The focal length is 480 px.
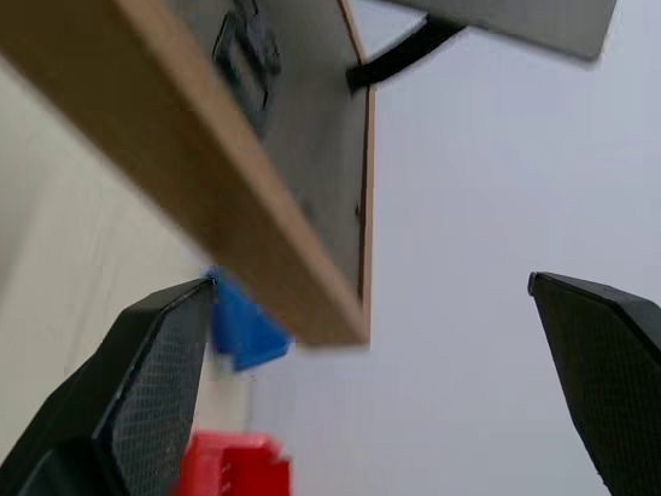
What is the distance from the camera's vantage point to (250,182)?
0.284 ft

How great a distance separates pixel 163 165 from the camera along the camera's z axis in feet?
0.276

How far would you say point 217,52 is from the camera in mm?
84

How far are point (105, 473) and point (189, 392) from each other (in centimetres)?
2.8

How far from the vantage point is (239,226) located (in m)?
0.096

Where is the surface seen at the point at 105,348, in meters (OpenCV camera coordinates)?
(-0.033, 0.015, 0.069)

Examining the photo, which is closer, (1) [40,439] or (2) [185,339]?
(1) [40,439]

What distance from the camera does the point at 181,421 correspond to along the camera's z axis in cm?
8.1

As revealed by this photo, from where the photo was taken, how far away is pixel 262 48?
105 mm

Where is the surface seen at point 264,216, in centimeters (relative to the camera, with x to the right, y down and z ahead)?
(-1.3, -0.6, 9.3)

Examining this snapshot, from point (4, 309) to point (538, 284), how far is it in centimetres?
23.2

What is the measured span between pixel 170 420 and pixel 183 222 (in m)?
0.039

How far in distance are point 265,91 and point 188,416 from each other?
6.8 centimetres

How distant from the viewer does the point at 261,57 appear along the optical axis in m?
0.104

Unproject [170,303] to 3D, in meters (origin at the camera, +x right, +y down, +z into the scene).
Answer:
(-0.027, 0.009, 0.079)

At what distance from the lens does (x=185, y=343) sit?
83mm

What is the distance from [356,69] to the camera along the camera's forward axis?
189 mm

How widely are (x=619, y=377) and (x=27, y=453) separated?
0.273 feet

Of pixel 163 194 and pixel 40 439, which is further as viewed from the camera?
pixel 163 194
